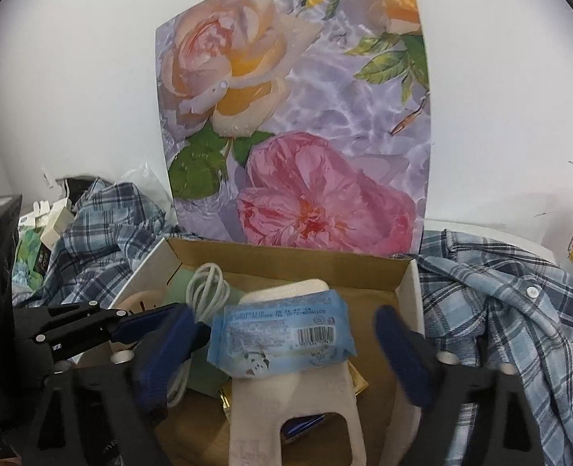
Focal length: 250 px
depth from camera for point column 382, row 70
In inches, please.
5.8
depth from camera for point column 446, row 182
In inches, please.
9.0
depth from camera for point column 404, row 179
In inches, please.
7.0
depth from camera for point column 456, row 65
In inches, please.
6.0
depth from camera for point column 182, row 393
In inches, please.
5.2
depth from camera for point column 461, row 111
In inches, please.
7.0
